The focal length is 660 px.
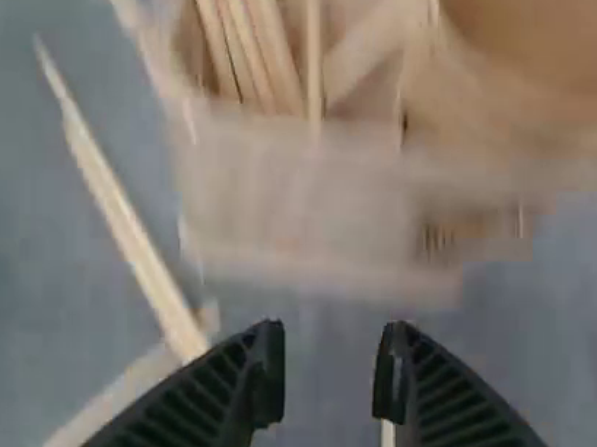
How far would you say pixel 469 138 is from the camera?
17.9 centimetres

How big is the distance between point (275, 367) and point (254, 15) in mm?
130

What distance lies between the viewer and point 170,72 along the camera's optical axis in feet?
0.597

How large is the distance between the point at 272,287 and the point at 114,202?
0.283 feet

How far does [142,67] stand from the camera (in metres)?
0.349

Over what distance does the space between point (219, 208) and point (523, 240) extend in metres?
0.169

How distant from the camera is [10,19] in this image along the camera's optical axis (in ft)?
1.151

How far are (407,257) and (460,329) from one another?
56 millimetres

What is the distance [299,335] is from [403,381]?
0.676 feet

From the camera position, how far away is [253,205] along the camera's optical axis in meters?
0.248

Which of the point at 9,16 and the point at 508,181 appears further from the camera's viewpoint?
the point at 9,16

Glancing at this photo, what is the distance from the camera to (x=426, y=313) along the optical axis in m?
0.321

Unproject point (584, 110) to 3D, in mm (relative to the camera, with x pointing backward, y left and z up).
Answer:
(-156, -69, 27)

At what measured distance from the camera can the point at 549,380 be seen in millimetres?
317

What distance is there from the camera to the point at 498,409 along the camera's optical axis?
99 millimetres

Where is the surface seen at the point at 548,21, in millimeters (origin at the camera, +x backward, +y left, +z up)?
(-192, -74, 60)

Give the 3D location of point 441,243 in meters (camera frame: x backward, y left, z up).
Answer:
(-0.267, -0.059, -0.008)

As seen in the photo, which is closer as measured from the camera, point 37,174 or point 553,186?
point 553,186

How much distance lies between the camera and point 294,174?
0.212 m

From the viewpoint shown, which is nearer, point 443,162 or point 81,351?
point 443,162

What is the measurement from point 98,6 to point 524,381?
0.961 ft
